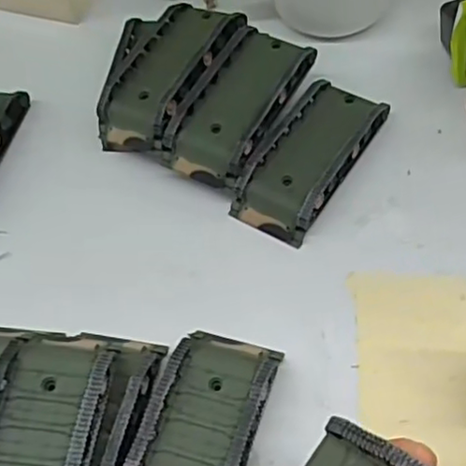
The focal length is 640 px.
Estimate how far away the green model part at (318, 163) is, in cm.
33.8
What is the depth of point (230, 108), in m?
0.33
